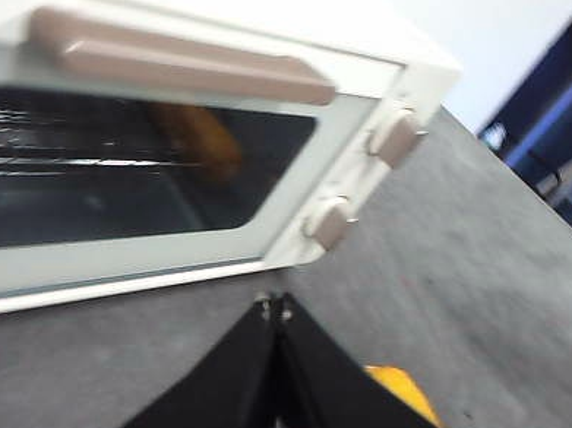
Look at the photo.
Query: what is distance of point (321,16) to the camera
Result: 32 cm
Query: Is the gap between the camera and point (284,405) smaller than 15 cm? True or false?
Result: true
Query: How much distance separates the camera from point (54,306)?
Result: 38 cm
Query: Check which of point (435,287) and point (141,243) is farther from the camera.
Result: point (435,287)
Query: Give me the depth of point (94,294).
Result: 36 cm
